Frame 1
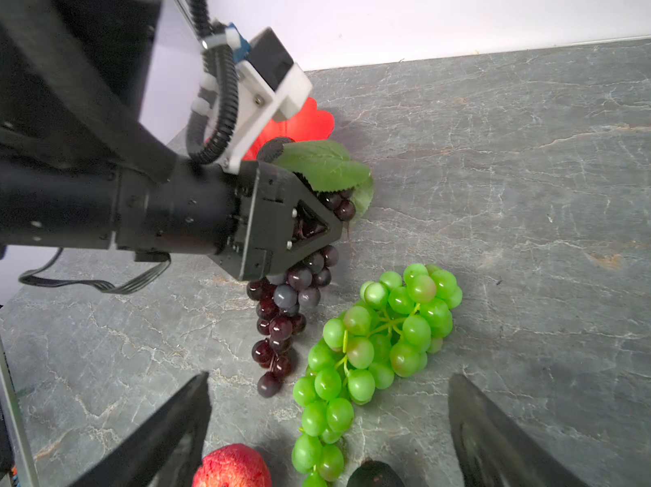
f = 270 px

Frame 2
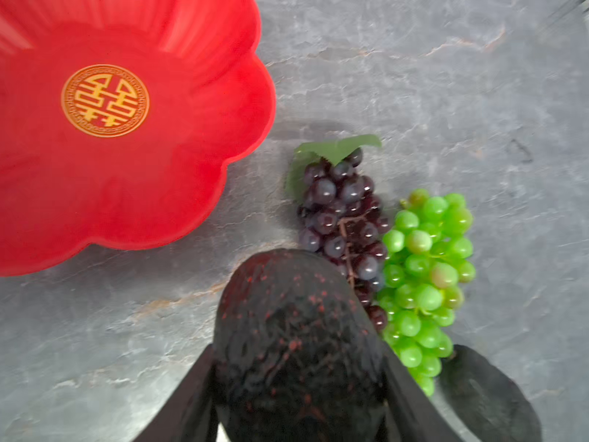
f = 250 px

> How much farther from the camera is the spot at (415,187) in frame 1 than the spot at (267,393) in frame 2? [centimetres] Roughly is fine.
25
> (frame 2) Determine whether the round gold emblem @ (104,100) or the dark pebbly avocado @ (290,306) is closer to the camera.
dark pebbly avocado
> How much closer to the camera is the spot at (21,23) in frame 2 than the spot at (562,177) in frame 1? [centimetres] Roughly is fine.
8
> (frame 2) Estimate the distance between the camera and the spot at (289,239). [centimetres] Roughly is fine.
22
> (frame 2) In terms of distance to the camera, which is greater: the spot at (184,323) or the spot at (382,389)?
spot at (184,323)
